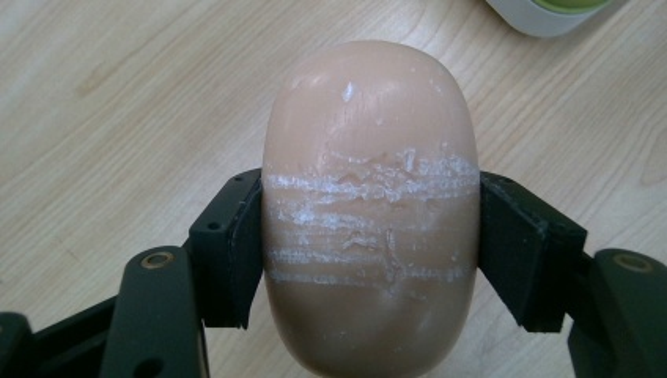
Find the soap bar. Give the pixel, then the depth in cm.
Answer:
(370,213), 7.6 cm

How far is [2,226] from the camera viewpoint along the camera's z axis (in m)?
0.168

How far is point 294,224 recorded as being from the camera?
0.261 ft

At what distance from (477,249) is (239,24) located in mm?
152

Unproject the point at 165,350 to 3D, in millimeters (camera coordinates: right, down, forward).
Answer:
(-24, 23, 49)

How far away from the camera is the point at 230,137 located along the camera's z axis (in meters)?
0.166

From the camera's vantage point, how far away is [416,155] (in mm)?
77

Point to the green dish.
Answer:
(549, 13)

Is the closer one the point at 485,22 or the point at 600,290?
the point at 600,290

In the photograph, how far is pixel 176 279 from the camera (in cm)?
6.4

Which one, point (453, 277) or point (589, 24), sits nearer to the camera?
point (453, 277)

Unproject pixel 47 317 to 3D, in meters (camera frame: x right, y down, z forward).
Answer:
(-0.138, 0.062, 0.164)

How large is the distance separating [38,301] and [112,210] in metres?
0.057

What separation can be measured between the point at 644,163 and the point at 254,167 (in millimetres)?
183

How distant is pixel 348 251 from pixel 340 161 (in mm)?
20

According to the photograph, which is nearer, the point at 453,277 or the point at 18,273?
the point at 453,277

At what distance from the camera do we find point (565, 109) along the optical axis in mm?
161

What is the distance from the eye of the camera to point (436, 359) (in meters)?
0.083

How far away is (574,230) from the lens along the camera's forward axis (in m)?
0.066
